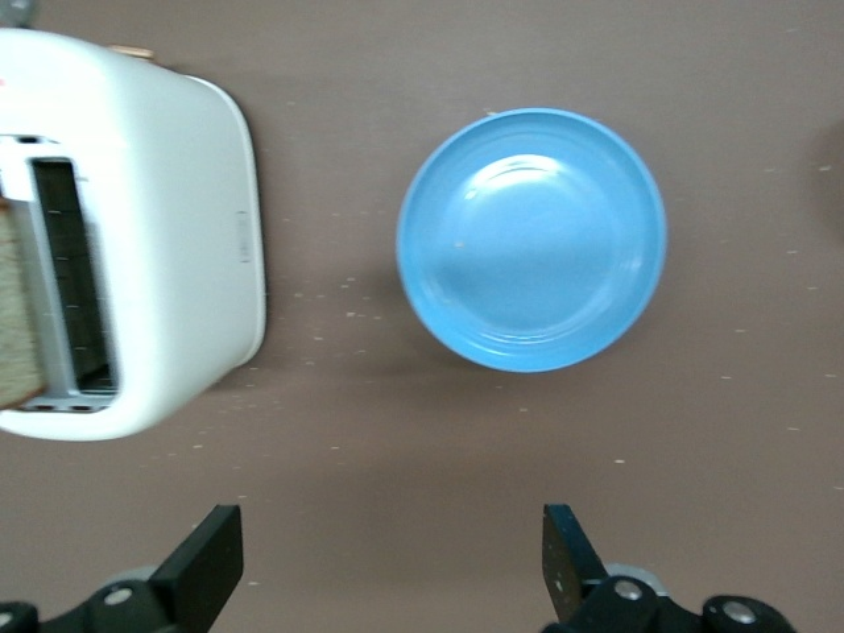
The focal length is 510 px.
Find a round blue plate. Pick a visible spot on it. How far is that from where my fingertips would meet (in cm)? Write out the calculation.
Where the fingertips would meet: at (394, 515), depth ≈ 16.4 cm
Round blue plate: at (533, 239), depth ≈ 39.9 cm
Forward = object depth − fingertip depth = 39.9 − 16.4 = 23.5 cm
Right of the fingertips ≈ 9.4 cm
Down from the fingertips ≈ -12.7 cm
Straight-line distance = √(forward² + right² + down²) = √(23.5² + 9.4² + (-12.7)²) = 28.3 cm
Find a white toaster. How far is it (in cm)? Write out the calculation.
Position in the image: (160, 249)
Opposite edges: (133, 57), (133, 433)
Size in pixels = 433 − 57 = 376 px
True size ≈ 21.3 cm
Depth = focal length × true size ÷ size in pixels = 510 × 21.3 ÷ 376 = 28.9 cm
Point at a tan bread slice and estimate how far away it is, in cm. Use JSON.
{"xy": [17, 317], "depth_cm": 27.4}
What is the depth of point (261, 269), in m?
0.411
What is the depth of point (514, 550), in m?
0.482
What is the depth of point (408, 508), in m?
0.478
